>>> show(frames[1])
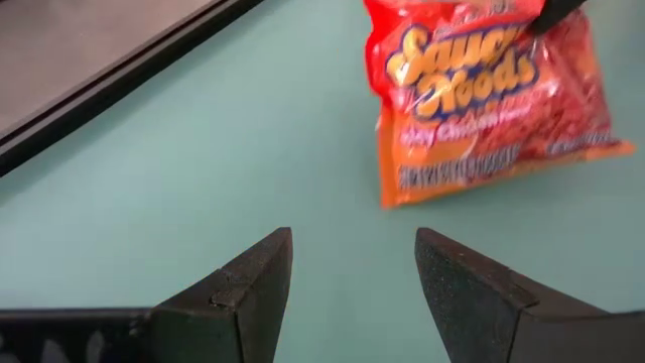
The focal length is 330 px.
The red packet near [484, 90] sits 174 mm from the camera.
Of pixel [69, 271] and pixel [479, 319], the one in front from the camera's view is pixel [479, 319].
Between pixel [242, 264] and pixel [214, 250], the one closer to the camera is pixel [242, 264].
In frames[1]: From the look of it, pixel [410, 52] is 173 mm from the camera.
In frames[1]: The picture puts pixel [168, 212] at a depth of 213 mm.
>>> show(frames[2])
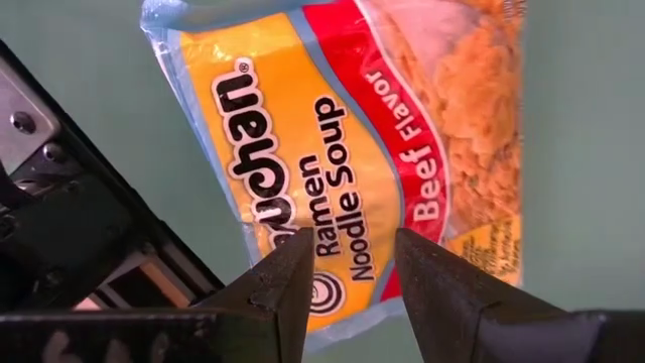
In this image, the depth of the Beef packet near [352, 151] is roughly 99 mm.
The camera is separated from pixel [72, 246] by 118 mm.
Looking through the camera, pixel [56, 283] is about 112 mm away.
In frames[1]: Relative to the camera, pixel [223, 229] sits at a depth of 208 mm.
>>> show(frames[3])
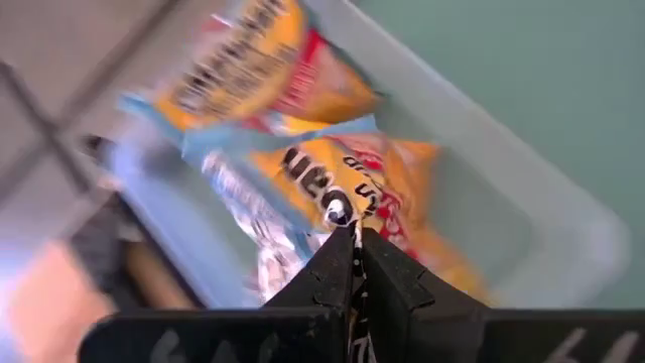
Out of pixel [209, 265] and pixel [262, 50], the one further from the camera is pixel [209, 265].
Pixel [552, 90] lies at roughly 229 mm from the camera.
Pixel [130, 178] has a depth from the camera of 293 mm.
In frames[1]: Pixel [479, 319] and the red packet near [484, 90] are 141 mm apart.
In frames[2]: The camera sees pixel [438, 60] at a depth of 96 mm.
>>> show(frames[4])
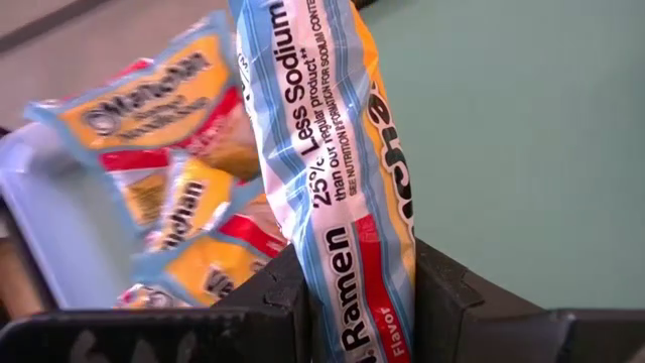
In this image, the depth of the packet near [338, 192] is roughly 64 mm.
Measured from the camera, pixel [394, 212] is 68 mm away.
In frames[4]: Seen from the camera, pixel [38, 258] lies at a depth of 210 mm.
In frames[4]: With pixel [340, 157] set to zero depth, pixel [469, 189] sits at 229 mm.
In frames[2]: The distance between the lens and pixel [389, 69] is 94 mm.
